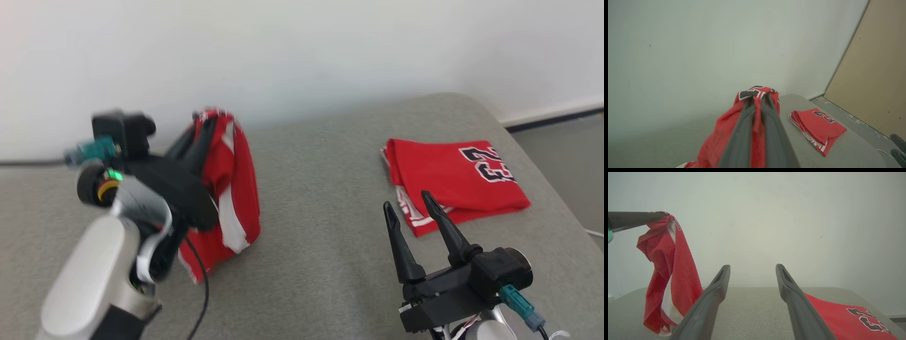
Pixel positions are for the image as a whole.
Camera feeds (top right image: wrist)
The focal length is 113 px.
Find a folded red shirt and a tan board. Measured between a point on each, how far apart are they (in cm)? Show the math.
Folded red shirt: at (818, 125), depth: about 41.9 cm
Tan board: at (875, 81), depth: about 100.5 cm
Gap in the image plane: about 89.9 cm
Depth gap = 100.5 - 41.9 = 58.6 cm
Distance = sqrt(gap in the image plane^2 + depth gap^2) = sqrt(89.9^2 + 58.6^2) = 107.3 cm
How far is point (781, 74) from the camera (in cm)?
74.4
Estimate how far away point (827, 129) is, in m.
0.41
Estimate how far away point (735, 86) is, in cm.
58.3
